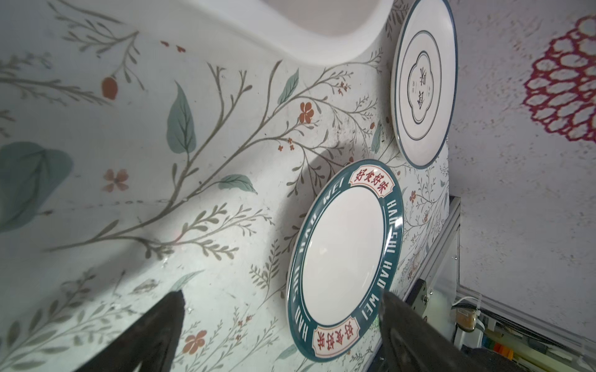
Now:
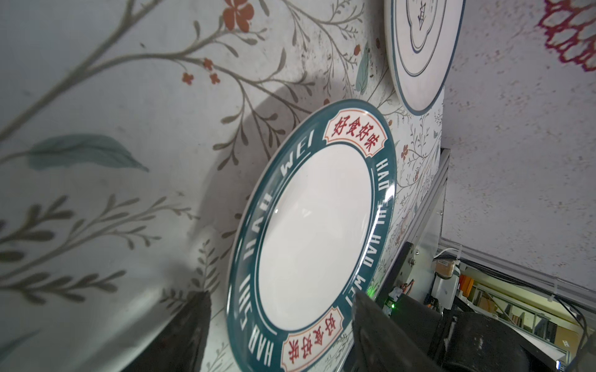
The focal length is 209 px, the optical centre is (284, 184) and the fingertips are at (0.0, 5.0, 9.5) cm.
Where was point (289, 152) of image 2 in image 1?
[329, 189]
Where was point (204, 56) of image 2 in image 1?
[288, 136]
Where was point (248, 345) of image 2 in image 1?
[295, 318]
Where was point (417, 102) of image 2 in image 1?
[419, 159]
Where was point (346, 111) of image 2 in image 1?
[364, 166]
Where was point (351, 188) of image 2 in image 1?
[367, 219]
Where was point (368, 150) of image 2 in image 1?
[380, 193]
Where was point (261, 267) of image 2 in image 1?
[305, 262]
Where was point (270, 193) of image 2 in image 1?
[316, 214]
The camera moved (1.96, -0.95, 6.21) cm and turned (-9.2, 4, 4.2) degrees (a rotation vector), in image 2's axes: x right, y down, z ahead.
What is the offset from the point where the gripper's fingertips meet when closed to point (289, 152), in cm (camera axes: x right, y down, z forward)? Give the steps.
Match in image 1: (329, 189)
Lens distortion: small
Corrected for the turn = (329, 189) rotated by (9.2, -4, -4.2) degrees = (313, 153)
Disparity in x = 313 − 289 = 24 px
Pixels from centre = 313 − 284 = 29 px
Depth = (focal length × move right − pixels from centre × move ahead) ÷ disparity = (209 × 1.96 − 29 × 6.21) ÷ 24 = (409.64 − 180.09) ÷ 24 = 229.55 ÷ 24 = 9.6 cm
Right of the camera = (x − centre x) × depth ÷ focal length = (289 − 284) × 9.6 ÷ 209 = 0.2 cm
Down from the camera = (y − centre y) × depth ÷ focal length = (152 − 184) × 9.6 ÷ 209 = -1.5 cm
From the fingertips = (right, down, depth) − fingertips = (0.2, -1.5, 9.6) − (0.0, 5.0, 9.5) = (0.2, -6.5, 0.1) cm
Between the fingers? no
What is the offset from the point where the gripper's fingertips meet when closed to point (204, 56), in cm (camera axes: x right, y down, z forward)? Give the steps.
Match in image 1: (288, 136)
Lens distortion: small
Corrected for the turn = (288, 136) rotated by (9.2, -4, -4.2) degrees = (268, 99)
Disparity in x = 268 − 204 = 64 px
Pixels from centre = 268 − 284 = -16 px
Depth = (focal length × move right − pixels from centre × move ahead) ÷ disparity = (209 × 1.96 − (-16) × 6.21) ÷ 64 = (409.64 − (-99.36)) ÷ 64 = 509 ÷ 64 = 8.0 cm
Right of the camera ≈ -3.0 cm
Down from the camera ≈ -4.6 cm
From the fingertips = (right, down, depth) − fingertips = (-3.0, -4.6, 8.0) − (0.0, 5.0, 9.5) = (-3.0, -9.6, -1.5) cm
Between the fingers? no
